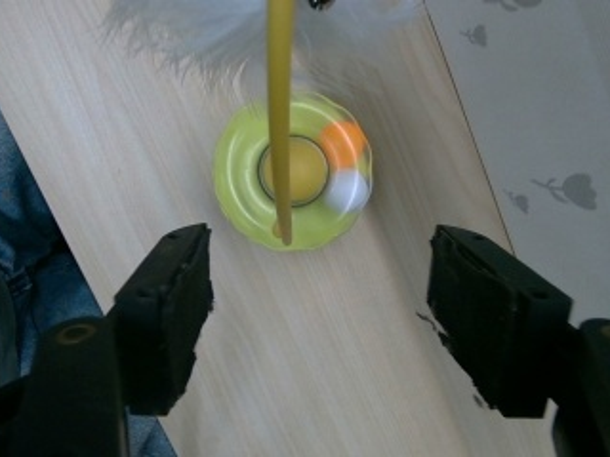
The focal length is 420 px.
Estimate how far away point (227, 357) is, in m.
0.281
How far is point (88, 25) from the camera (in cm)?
25.8
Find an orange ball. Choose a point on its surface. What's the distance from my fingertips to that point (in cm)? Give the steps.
Where the fingertips would meet: pixel (316, 252), depth: about 11.2 cm
Orange ball: pixel (342, 139), depth: about 21.1 cm
Ahead = object depth - fingertip depth = 21.1 - 11.2 = 9.9 cm
Right of the fingertips: about 2.1 cm
Down from the fingertips: about -5.1 cm
Straight-line distance = sqrt(ahead^2 + right^2 + down^2) = sqrt(9.9^2 + 2.1^2 + (-5.1)^2) = 11.3 cm
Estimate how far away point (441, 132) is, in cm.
27.1
